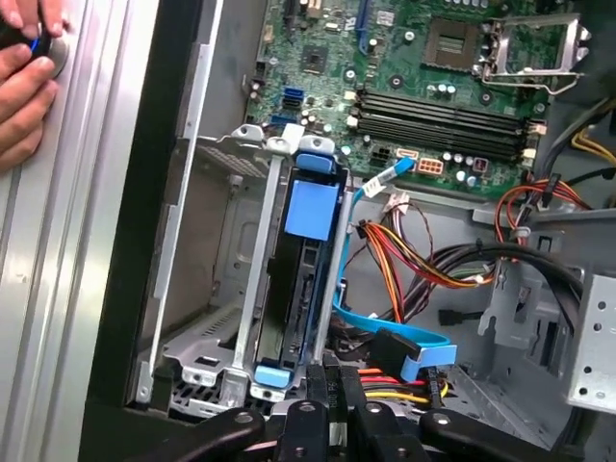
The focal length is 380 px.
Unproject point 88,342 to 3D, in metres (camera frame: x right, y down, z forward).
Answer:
(-0.211, 0.102, 0.362)

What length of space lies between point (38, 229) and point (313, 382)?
0.351 m

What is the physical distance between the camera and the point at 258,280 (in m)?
0.191

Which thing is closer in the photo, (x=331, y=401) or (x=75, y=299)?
(x=331, y=401)

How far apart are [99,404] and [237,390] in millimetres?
64

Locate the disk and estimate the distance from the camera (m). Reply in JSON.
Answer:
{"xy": [313, 206], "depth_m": 0.184}

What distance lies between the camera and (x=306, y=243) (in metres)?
0.190

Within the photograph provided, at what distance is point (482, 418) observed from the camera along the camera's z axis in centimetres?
23.6

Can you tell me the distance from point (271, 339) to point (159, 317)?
2.18 inches

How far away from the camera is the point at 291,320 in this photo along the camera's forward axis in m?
0.190

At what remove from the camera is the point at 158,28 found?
173 millimetres

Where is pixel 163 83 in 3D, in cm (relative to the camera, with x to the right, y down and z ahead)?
(-6.6, -7.0, 17.3)

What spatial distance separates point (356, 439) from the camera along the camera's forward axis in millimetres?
104

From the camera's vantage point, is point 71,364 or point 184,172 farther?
point 71,364

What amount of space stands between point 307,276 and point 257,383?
58 millimetres

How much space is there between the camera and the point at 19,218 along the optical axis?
0.362 meters

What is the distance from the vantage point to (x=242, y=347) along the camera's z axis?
0.192 metres

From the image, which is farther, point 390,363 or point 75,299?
point 75,299

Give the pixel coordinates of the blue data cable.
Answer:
[385, 337]
